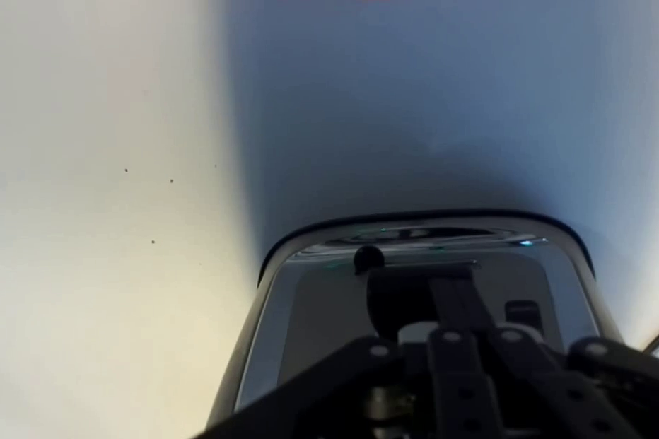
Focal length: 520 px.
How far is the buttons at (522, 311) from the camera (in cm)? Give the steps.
Real span ≈ 1.3 cm
Edge pixels: (505, 305), (542, 319)
Span in pixels = √((542 − 505)² + (319 − 305)²) = 40 px
Depth = focal length × real span ÷ span in pixels = 520 × 1.3 ÷ 40 = 16.9 cm
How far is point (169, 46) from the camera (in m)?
0.249
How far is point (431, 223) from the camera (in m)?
0.251
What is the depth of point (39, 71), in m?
0.261
